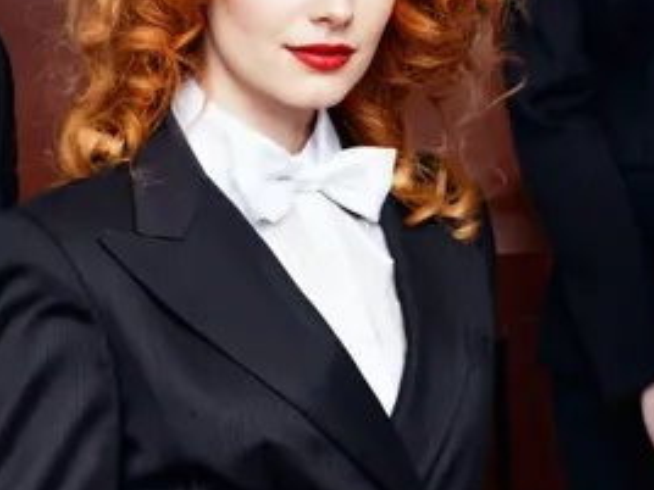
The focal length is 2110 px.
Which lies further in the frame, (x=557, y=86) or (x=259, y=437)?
(x=557, y=86)

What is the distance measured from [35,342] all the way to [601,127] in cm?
129

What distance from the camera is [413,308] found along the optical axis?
6.52ft

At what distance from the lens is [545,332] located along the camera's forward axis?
303 cm

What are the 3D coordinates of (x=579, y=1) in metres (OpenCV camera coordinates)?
(0.35, -0.34, 2.93)

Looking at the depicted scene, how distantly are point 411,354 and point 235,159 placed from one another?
0.79 feet

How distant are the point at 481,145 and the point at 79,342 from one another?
2113mm

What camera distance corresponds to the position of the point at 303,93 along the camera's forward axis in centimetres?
190

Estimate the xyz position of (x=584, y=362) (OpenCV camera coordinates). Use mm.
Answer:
(366, 167, 2989)

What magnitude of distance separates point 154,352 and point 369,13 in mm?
368

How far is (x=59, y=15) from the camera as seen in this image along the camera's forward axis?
3.90m

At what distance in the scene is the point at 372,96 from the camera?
2.14m

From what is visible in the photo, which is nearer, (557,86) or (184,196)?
(184,196)

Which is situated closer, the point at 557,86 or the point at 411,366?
the point at 411,366

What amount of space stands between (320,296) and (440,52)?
326 mm

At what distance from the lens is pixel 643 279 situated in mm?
2837

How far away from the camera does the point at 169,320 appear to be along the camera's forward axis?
1.85 m

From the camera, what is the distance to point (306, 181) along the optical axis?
1.97 meters

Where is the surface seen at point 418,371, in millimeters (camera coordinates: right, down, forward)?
(84, 117, 1943)

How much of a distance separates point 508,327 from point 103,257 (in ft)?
6.54

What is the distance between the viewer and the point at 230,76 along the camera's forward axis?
197 centimetres
